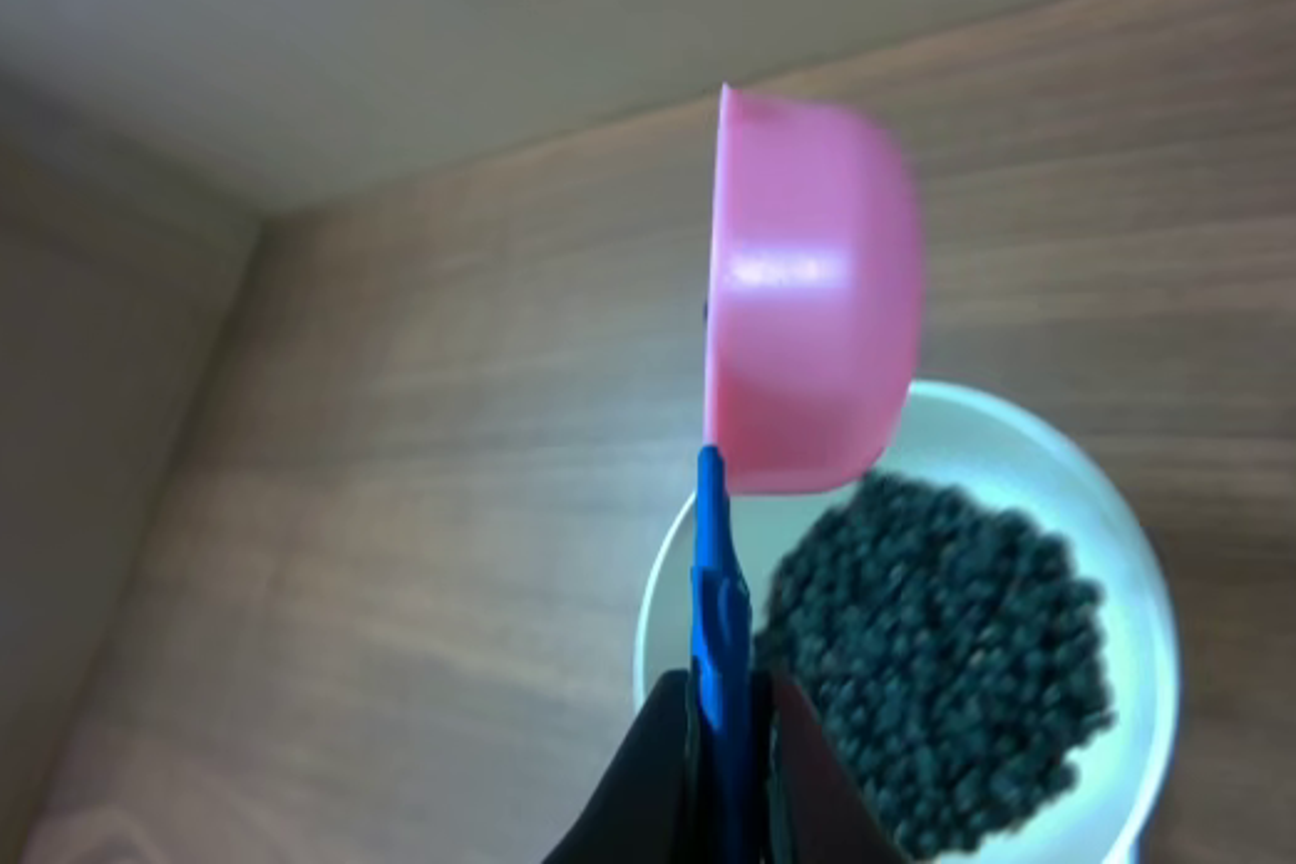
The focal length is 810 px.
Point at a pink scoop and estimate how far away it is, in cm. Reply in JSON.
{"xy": [818, 252], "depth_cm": 11.9}
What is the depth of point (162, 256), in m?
0.762
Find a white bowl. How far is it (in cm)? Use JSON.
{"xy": [972, 443], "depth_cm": 26.7}
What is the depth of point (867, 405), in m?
0.122
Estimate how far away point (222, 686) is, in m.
0.602
